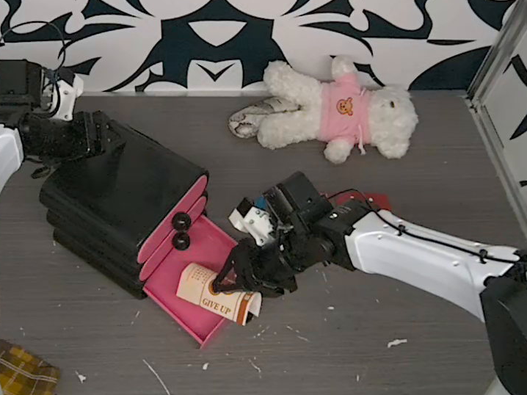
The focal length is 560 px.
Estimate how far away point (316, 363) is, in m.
0.864
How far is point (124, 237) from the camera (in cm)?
80.8
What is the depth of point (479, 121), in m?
1.245
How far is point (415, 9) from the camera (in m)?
1.124
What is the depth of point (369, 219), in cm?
64.8
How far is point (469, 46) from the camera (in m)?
1.178
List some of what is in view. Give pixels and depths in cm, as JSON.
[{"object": "white teddy bear pink shirt", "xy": [340, 113], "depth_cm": 108.8}]
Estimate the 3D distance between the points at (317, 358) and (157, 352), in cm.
25.2
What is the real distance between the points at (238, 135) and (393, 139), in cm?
30.3
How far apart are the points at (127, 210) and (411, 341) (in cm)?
50.1
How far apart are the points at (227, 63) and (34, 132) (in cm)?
59.5
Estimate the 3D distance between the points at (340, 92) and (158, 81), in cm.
39.9
